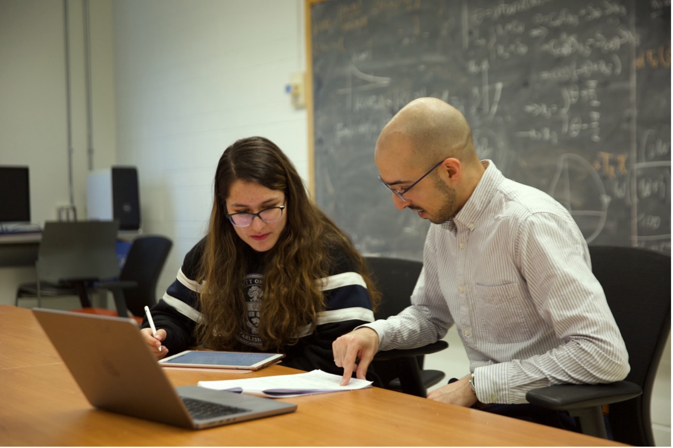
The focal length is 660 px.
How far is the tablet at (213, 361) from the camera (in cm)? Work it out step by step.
Opposite edges: (165, 358), (275, 362)
Actual span ~ 24.6 cm
Span in pixels = sqrt((275 - 165)**2 + (362 - 358)**2) = 110 px
Depth = focal length * actual span / span in pixels = 660 * 24.6 / 110 = 147.6 cm
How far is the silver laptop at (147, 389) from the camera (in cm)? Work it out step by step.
Opposite edges: (32, 311), (250, 420)
Actual span ~ 36.1 cm
Span in pixels = sqrt((250 - 32)**2 + (420 - 311)**2) = 244 px
Depth = focal length * actual span / span in pixels = 660 * 36.1 / 244 = 97.6 cm
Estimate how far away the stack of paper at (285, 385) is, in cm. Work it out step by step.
Opposite edges: (197, 384), (371, 382)
Actual span ~ 32.3 cm
Span in pixels = sqrt((371 - 197)**2 + (384 - 382)**2) = 174 px
Depth = focal length * actual span / span in pixels = 660 * 32.3 / 174 = 122.5 cm
